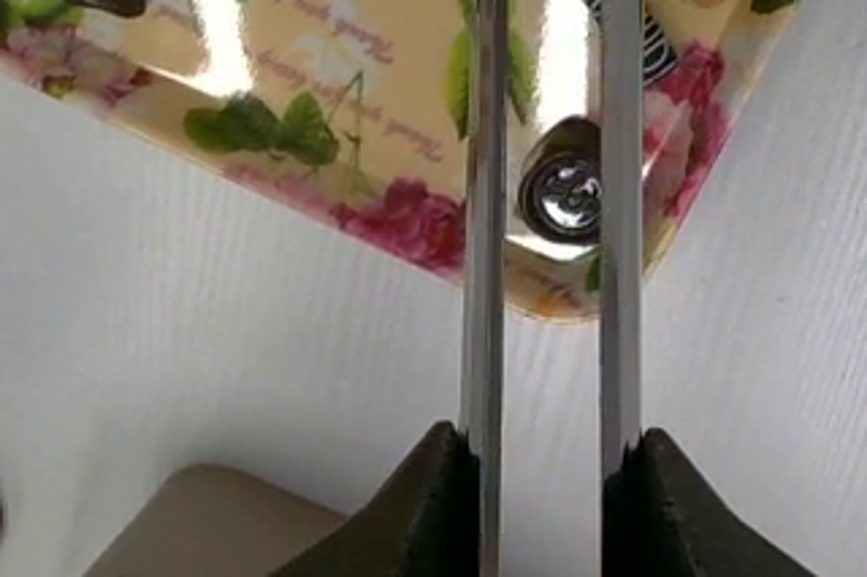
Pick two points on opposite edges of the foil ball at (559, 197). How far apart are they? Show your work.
True span: about 2.8 cm
Edges: (559, 123), (559, 242)
Span in the image = 242 - 123 = 119 px
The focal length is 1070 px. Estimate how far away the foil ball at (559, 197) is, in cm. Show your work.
Depth = focal length * true span / span in the image = 1070 * 2.8 / 119 = 25.2 cm
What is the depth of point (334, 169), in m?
0.26
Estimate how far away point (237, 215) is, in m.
0.28
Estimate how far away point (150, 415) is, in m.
0.31
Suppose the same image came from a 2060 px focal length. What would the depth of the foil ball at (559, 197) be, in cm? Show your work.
Depth = focal length * true span / span in the image = 2060 * 2.8 / 119 = 48.5 cm
